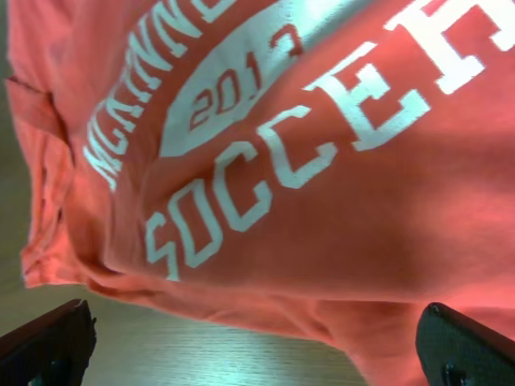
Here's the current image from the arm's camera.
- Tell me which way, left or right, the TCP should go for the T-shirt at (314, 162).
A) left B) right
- B)
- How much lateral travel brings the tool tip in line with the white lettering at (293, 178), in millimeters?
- right: 17mm
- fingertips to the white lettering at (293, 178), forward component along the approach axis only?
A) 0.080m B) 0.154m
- A)
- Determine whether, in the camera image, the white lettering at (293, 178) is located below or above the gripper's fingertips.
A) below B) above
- B)
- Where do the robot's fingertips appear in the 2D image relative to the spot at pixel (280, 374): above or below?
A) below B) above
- B)
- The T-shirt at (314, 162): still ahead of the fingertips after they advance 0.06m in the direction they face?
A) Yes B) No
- A)
